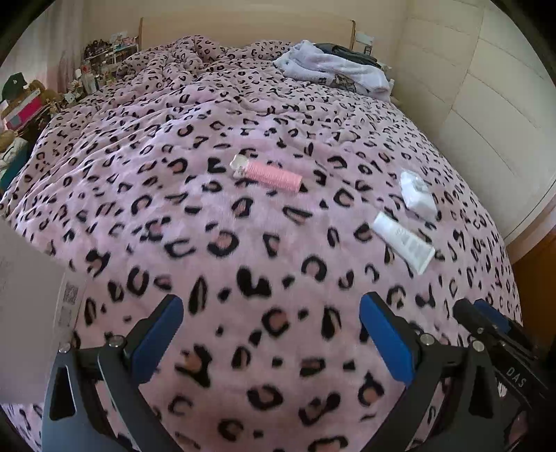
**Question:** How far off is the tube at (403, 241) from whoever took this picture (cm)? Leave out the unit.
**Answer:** 25.2

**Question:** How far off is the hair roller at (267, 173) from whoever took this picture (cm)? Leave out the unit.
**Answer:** 29.7

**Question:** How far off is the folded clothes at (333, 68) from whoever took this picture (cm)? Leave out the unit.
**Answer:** 67.4

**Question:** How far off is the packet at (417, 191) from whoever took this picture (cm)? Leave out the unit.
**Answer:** 29.3

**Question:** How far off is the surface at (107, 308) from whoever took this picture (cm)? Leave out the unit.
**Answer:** 18.5

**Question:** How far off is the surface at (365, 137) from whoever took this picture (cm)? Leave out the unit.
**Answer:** 46.7

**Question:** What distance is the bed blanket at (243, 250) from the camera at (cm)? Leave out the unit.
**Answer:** 23.9

